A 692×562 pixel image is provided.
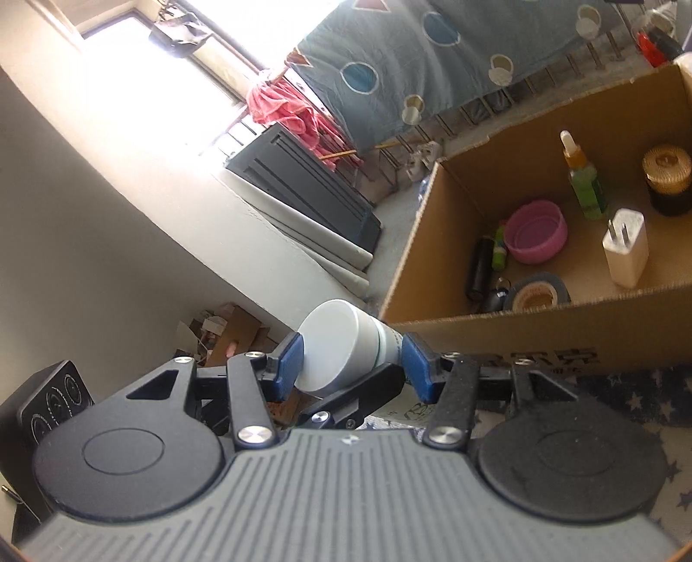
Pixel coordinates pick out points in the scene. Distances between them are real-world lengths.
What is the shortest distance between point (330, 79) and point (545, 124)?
2014mm

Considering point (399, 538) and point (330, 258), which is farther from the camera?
point (330, 258)

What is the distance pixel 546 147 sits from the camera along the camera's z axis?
0.281m

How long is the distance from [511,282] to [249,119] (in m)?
2.437

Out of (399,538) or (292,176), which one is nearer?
(399,538)

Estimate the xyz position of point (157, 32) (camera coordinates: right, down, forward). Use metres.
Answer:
(-1.218, -1.506, 1.406)

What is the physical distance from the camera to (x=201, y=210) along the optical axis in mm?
1078

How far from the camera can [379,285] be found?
1611mm

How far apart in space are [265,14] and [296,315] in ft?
7.216

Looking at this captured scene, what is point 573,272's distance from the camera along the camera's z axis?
283 millimetres

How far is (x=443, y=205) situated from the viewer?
352mm

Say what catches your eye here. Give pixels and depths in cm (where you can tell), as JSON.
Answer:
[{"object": "white charger plug", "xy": [626, 248], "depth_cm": 19.1}, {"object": "pink bowl", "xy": [535, 231], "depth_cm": 33.9}, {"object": "gold-lidded jar", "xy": [666, 179]}, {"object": "tape roll", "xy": [539, 294], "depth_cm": 29.6}]

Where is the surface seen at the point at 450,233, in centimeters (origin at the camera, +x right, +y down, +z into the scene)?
(11.3, -3.8, 34.7)

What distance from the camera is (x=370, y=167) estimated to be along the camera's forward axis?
85.48 inches

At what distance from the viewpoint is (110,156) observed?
895 mm

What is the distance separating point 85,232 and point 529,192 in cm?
154.5

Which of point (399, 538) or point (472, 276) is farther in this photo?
point (472, 276)

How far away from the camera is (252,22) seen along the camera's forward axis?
1915 mm
